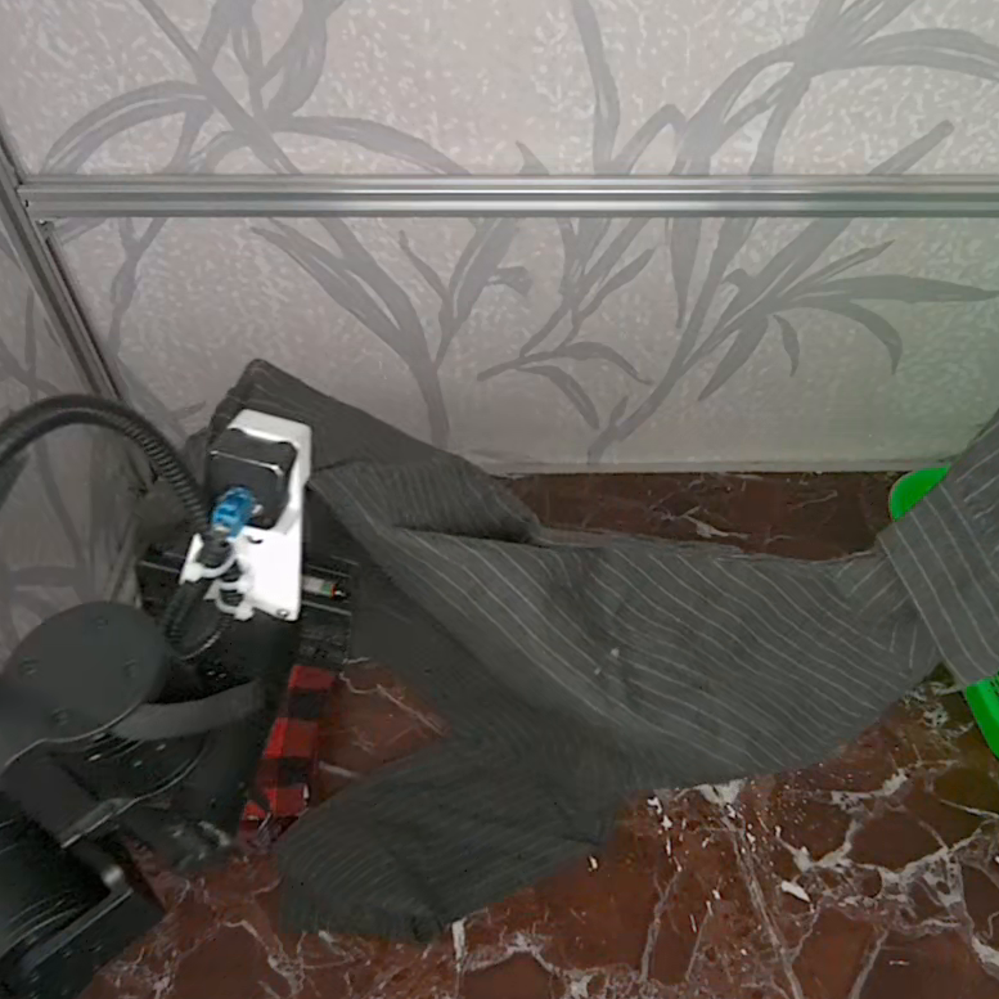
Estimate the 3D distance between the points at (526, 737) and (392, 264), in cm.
54.0
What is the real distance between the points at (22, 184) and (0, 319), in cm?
13.8
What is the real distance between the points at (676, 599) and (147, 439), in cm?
35.9
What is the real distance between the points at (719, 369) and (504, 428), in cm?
28.6
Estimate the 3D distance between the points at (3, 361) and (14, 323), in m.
0.050
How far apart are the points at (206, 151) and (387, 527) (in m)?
0.652
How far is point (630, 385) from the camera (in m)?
1.185
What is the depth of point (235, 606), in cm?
40.2
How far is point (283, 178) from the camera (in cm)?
97.5
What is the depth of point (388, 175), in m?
0.980
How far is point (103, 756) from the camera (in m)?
0.332
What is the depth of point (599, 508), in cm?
120.8
